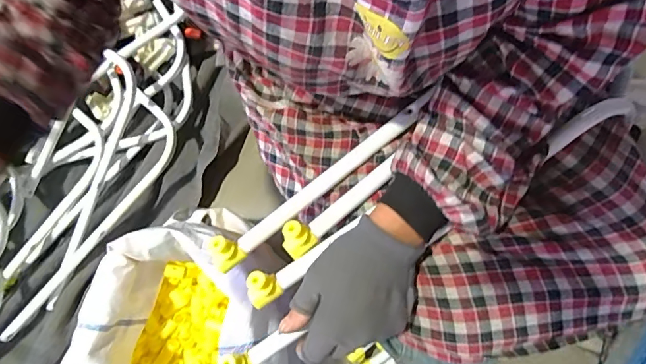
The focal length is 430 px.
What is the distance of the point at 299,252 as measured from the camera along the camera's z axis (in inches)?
15.14

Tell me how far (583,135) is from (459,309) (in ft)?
0.621

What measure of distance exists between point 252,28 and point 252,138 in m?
0.608

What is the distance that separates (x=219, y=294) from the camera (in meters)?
0.662

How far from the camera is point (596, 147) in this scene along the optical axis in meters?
0.378

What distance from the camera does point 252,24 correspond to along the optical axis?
0.267m

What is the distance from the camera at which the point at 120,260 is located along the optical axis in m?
0.582

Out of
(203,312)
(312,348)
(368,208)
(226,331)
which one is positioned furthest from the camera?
(203,312)

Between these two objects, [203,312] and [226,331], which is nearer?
[226,331]

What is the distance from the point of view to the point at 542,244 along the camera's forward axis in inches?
14.13

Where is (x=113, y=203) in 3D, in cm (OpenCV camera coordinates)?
(-38.9, 4.0, 79.7)

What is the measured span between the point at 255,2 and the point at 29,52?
0.574 feet

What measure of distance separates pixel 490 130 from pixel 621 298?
17.9 centimetres

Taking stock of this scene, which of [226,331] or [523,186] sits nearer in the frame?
[523,186]

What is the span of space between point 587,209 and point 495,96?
0.431 ft

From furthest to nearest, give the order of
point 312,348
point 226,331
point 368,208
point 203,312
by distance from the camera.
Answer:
point 203,312
point 226,331
point 368,208
point 312,348

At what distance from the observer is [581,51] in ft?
0.938

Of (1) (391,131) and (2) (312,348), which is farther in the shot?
(1) (391,131)

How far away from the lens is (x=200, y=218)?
0.655 metres

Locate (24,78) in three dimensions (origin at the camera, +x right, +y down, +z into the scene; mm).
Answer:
(-205, -71, 295)

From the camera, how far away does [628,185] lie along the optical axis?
360 millimetres

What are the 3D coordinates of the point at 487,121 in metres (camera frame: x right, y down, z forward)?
(0.125, -0.046, 0.327)

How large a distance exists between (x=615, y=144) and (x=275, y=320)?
16.48 inches
